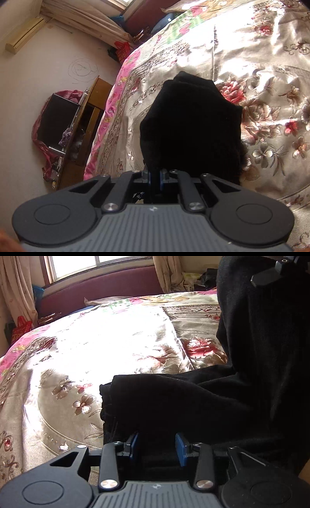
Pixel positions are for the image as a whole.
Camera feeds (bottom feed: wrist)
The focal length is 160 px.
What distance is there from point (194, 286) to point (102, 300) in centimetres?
105.2

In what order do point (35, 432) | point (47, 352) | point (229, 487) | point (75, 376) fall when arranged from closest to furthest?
point (229, 487) < point (35, 432) < point (75, 376) < point (47, 352)

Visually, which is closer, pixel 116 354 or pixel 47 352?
pixel 116 354

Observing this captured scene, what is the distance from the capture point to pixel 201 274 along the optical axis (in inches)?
65.84

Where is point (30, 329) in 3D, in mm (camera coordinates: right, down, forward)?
(-1476, -675, 1458)

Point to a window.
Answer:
(95, 256)

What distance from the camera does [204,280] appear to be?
1.320 metres

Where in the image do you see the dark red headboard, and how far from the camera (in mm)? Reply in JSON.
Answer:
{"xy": [102, 289], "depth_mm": 1687}

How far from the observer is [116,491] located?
0.172 feet

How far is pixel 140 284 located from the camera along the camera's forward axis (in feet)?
5.733

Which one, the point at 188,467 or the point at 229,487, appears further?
the point at 188,467

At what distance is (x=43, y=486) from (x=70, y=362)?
1.227ft

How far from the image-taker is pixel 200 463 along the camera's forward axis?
0.072 m

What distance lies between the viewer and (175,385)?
168 millimetres

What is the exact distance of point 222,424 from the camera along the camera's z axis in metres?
0.156

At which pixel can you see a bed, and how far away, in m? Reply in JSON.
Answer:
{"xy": [102, 342], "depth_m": 0.449}

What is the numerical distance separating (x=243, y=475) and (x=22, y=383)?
1.476 feet

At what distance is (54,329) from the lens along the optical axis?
30.73 inches

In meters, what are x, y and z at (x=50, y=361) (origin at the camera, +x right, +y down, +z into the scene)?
(-0.288, -0.064, 0.380)

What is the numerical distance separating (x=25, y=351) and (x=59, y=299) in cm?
144.9
